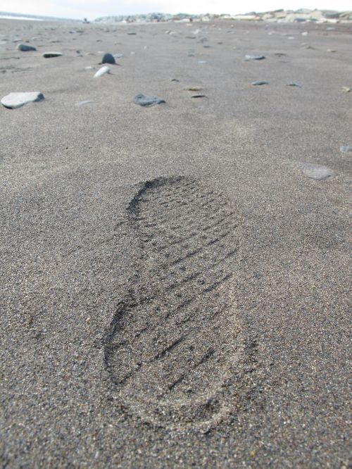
**Question:** Which of these is closer to the viewer: the spot at pixel (136, 320) or the pebble at (318, 172)?
**Answer:** the spot at pixel (136, 320)

**Question:** Am I right that the spot at pixel (27, 336) is closer to the camera than the spot at pixel (117, 200), or not?
**Answer:** yes

**Question:** depth from camera for the spot at pixel (162, 395)
Report lengths in centimeters.
**Answer:** 44.7 cm

